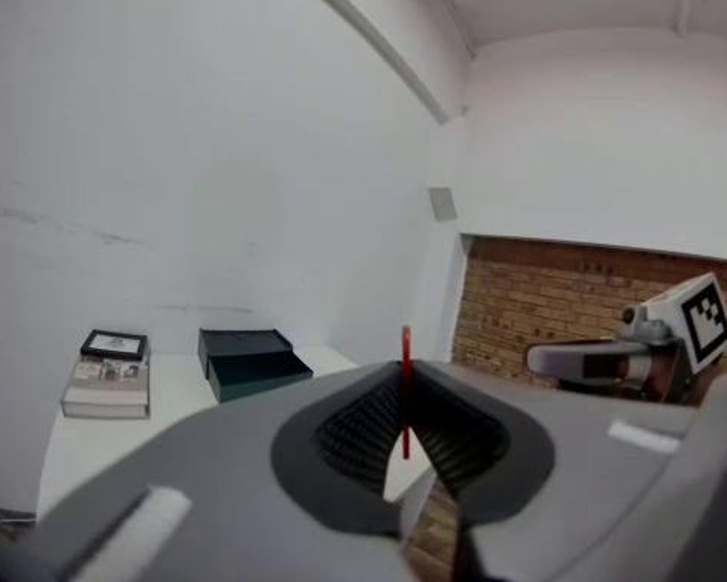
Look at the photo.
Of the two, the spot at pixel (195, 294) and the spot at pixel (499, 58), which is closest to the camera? the spot at pixel (195, 294)
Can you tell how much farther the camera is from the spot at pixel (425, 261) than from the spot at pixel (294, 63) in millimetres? ~795 millimetres
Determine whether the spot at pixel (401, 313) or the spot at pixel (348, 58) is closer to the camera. the spot at pixel (348, 58)
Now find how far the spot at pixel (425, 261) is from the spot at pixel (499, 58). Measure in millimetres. ~1659 millimetres
